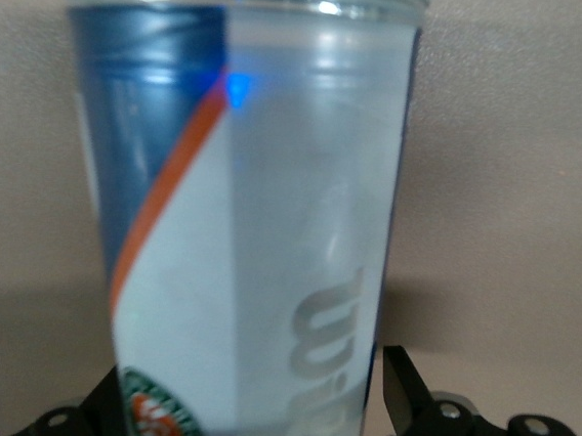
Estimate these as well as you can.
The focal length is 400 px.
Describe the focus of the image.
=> Somewhat blurry
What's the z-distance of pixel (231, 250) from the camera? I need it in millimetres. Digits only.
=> 92
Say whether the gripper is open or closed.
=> The gripper is open, with its jaws apart.
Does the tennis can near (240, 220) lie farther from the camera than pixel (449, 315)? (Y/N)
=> N
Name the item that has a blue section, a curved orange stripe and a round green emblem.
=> A cylindrical container
